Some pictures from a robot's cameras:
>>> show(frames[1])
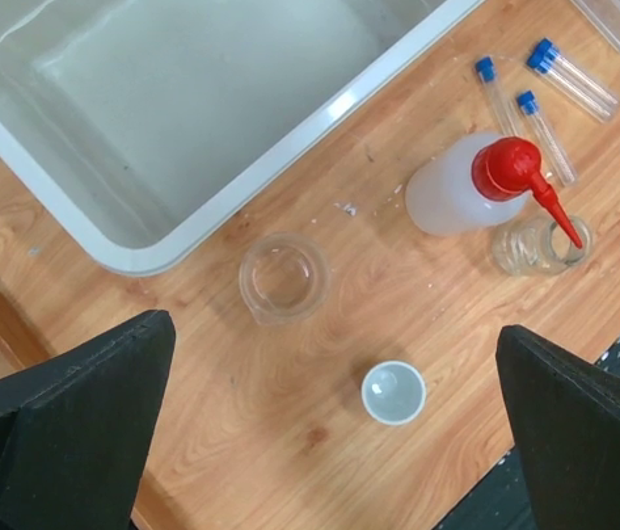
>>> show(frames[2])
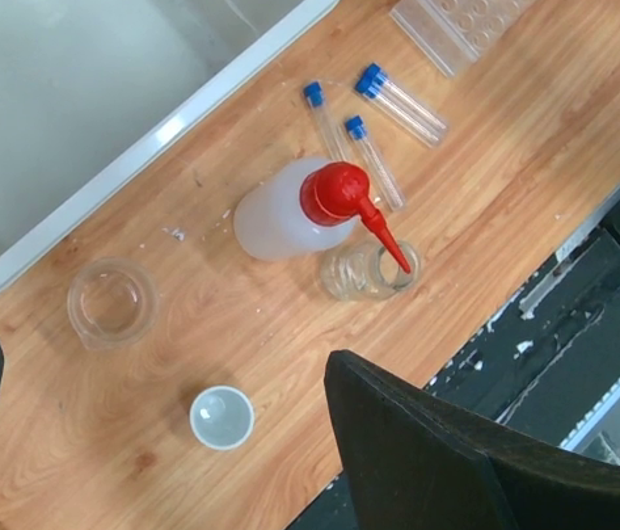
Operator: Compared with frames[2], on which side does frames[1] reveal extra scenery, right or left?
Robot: Left.
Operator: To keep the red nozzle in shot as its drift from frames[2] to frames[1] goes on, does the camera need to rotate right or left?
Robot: Right.
